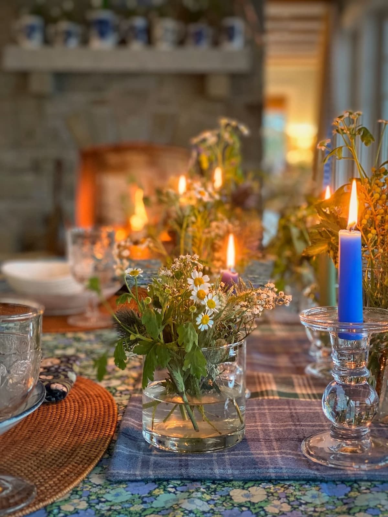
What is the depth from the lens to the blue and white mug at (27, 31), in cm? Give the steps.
Edge pixels: (29, 14), (29, 48)
Real span across the view ~ 20.7 cm
Span in the image = 48 - 14 = 34 px
Focal length ~ 600 px
Distance from the camera = focal length * real span / span in the image = 600 * 20.7 / 34 = 365.3 cm
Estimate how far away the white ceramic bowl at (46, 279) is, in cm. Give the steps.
Edge pixels: (0, 269), (82, 288)
Real span across the view ~ 19.1 cm
Span in the image = sqrt((82 - 0)**2 + (288 - 269)**2) = 84 px
Distance from the camera = focal length * real span / span in the image = 600 * 19.1 / 84 = 136.4 cm
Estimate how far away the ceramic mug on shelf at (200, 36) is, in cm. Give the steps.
Edge pixels: (186, 35), (212, 35)
Real span across the view ~ 15.7 cm
Span in the image = 212 - 186 = 26 px
Distance from the camera = focal length * real span / span in the image = 600 * 15.7 / 26 = 362.3 cm
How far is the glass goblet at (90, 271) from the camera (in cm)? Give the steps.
Edge pixels: (92, 228), (95, 327)
Real span across the view ~ 21.7 cm
Span in the image = sqrt((95 - 92)**2 + (327 - 228)**2) = 99 px
Distance from the camera = focal length * real span / span in the image = 600 * 21.7 / 99 = 131.5 cm
